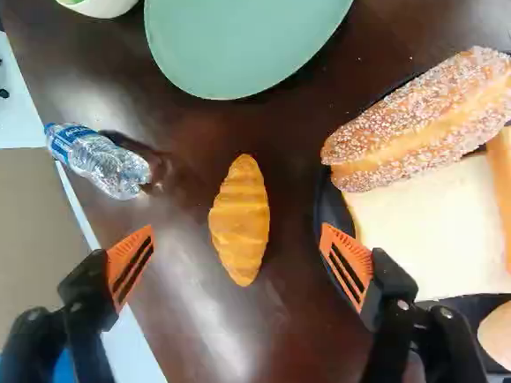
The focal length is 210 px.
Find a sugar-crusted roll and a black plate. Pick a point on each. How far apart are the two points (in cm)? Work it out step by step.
Sugar-crusted roll: pixel (418, 125), depth ~ 12.9 cm
Black plate: pixel (326, 205), depth ~ 20.5 cm
Difference across the image ~ 6.2 cm
Depth difference = 20.5 - 12.9 = 7.6 cm
Distance = sqrt(difference across the image**2 + depth difference**2) = sqrt(6.2**2 + 7.6**2) = 9.8 cm
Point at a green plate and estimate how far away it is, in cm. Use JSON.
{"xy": [251, 29], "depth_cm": 22.9}
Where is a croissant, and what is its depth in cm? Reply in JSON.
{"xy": [240, 220], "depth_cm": 20.6}
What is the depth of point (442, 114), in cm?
12.5
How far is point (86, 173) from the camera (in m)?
0.276
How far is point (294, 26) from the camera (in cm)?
21.1
